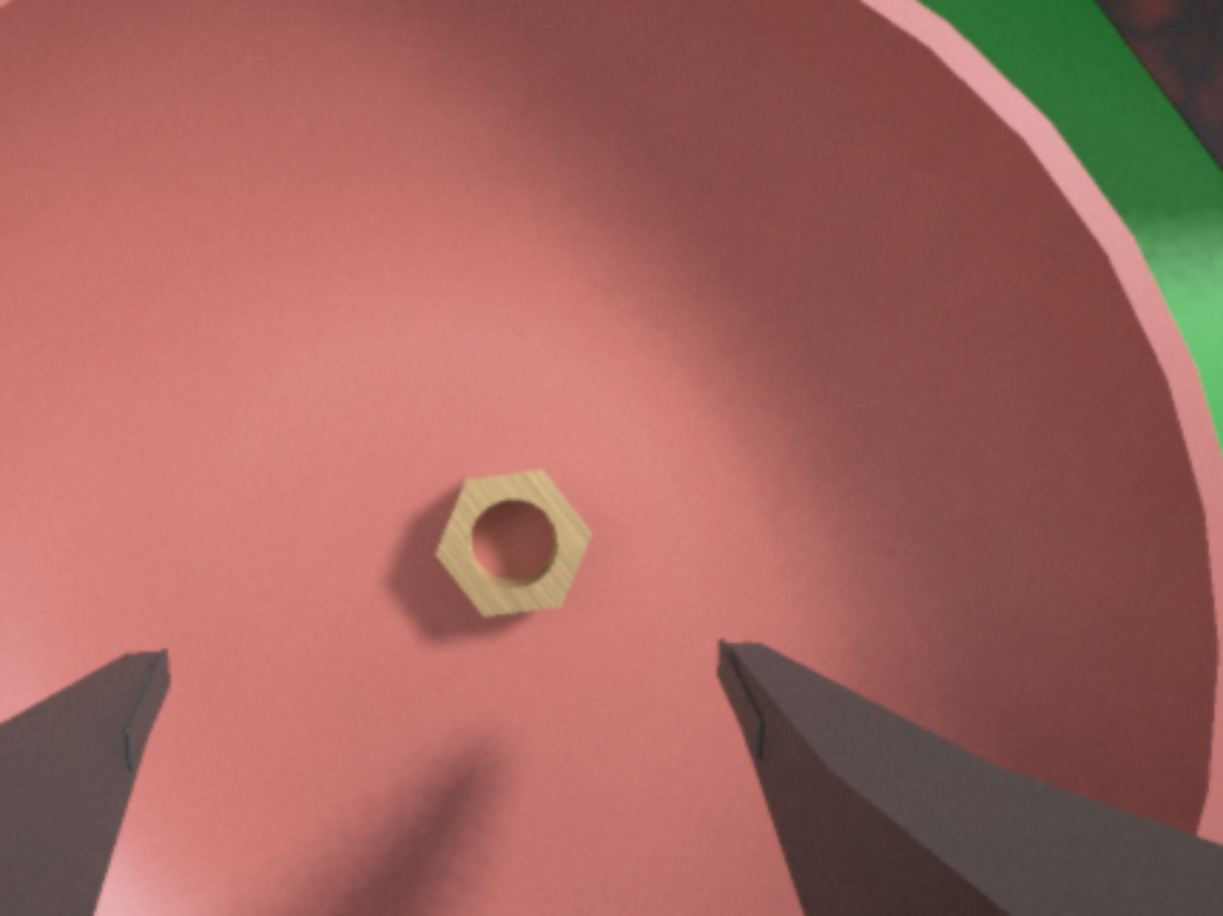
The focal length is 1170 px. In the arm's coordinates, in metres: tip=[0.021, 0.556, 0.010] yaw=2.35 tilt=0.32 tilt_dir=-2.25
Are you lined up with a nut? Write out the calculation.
Nut: at (521, 587)
Spot straight below the gripper: (452, 614)
Gap right in the picture ≈ 0.008 m
Gap up in the picture ≈ 0.004 m
Picture right, in the arm's axes = (cos(yaw), sin(yaw)) = (cos(2.35), sin(2.35)) = (-0.703, 0.711)
Picture up, in the arm's axes = (-sin(yaw), cos(yaw)) = (-0.711, -0.703)
Move = gap right × picture right + gap up × picture up = 0.008 × (-0.703, 0.711) + 0.004 × (-0.711, -0.703) = (-0.008, 0.003) m
Goal = tip + move = (0.021, 0.556) + (-0.008, 0.003) = (0.013, 0.559) m
Distance to move = √((-0.008)² + 0.003²) = 0.009 m
Lined up (within 0.02 m)? 0.009 < 0.02, so yes
